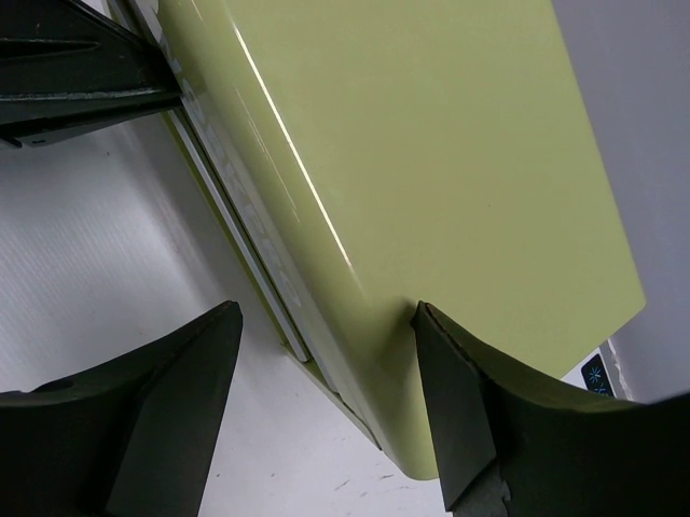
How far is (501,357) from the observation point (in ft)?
0.31

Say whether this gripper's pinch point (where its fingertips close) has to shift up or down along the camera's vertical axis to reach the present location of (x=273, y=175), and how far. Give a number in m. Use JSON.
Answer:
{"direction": "up", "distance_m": 0.046}

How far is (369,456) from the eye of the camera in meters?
0.38

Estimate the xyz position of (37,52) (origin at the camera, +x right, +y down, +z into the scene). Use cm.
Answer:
(-11.7, -8.1, 15.9)

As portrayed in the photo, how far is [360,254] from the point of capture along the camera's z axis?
0.476ft

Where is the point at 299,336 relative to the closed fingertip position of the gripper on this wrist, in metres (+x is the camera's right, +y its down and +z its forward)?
(-0.024, 0.030, 0.125)

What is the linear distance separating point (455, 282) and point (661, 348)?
43.9 centimetres

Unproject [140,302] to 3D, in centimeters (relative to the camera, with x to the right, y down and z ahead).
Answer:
(-14.9, 2.7, 30.6)

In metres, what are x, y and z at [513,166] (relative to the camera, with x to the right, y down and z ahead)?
(0.066, -0.039, 0.165)

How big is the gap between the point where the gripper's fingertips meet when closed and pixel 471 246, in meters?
0.06

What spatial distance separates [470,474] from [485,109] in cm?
12.8

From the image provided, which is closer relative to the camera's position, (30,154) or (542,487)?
(542,487)

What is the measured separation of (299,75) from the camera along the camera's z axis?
13.4cm

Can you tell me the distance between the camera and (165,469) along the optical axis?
0.293 ft

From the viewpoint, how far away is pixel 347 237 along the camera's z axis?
5.64 inches

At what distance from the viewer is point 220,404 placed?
0.13 m

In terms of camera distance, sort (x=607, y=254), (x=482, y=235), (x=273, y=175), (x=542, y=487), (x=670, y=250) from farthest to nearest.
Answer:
(x=670, y=250), (x=607, y=254), (x=482, y=235), (x=273, y=175), (x=542, y=487)

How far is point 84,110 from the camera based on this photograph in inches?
6.78

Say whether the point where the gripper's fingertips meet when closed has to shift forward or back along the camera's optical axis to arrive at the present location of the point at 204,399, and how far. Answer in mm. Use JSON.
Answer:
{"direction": "back", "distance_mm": 36}

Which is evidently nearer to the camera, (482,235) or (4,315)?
(482,235)

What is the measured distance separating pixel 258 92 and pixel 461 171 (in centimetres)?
7.8

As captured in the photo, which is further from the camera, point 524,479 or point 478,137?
point 478,137

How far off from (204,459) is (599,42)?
0.43 m

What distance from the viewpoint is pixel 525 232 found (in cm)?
16.9

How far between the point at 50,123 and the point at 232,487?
0.948ft

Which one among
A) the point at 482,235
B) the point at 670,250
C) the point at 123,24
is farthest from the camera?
the point at 670,250

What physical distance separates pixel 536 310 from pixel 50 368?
0.31 metres
